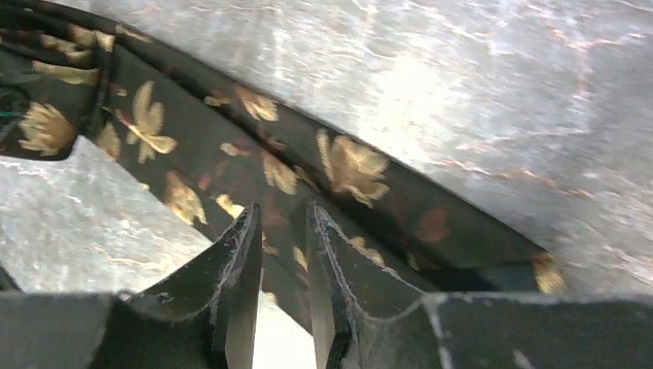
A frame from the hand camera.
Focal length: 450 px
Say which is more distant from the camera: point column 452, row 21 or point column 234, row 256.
point column 452, row 21
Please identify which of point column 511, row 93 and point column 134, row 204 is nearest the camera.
point column 511, row 93
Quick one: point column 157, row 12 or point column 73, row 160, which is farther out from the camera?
point column 73, row 160
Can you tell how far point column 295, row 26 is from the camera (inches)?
6.6
